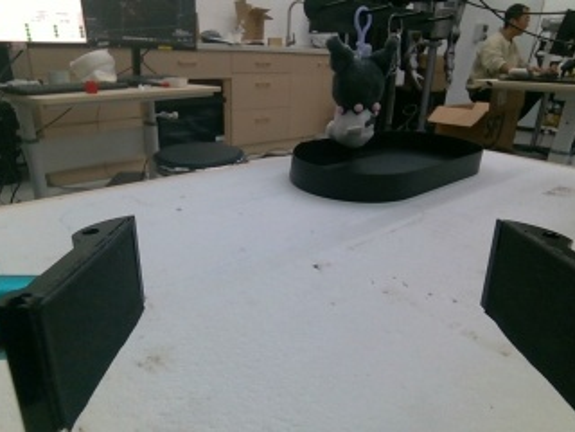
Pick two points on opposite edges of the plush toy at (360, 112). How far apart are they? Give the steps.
Physical span ≈ 10.8 cm
Endpoints: (359, 147), (362, 58)
Span in the image = √((362 − 359)² + (147 − 58)²) = 89 px
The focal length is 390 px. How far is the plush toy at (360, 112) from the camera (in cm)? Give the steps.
Depth = focal length × physical span / span in the image = 390 × 10.8 / 89 = 47.3 cm
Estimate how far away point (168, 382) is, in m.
0.17
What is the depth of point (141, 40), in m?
1.74
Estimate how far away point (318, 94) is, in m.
3.39
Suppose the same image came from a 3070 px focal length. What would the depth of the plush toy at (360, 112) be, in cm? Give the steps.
Depth = focal length × physical span / span in the image = 3070 × 10.8 / 89 = 372.5 cm
